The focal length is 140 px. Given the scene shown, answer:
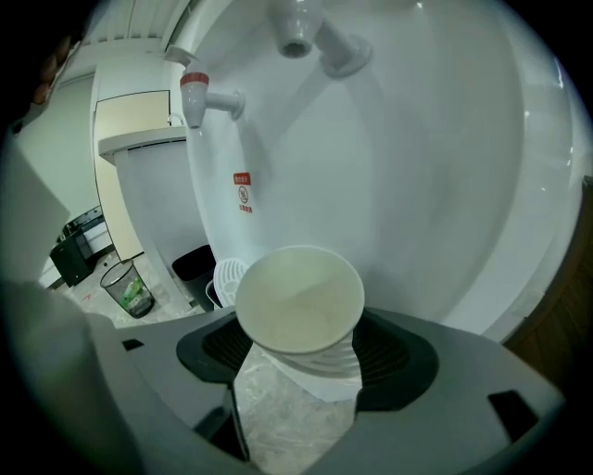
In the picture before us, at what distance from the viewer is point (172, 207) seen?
0.42m

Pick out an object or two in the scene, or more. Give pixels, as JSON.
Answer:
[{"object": "white tap", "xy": [310, 32]}, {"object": "white drip grille", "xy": [227, 279]}, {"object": "red-capped tap", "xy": [206, 97]}, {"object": "water dispenser", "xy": [417, 168]}]

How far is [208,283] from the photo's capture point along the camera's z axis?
0.42 metres

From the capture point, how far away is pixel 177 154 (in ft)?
1.28

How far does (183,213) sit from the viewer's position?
1.504 ft

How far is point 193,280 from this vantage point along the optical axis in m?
0.38

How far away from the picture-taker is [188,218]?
47.8cm
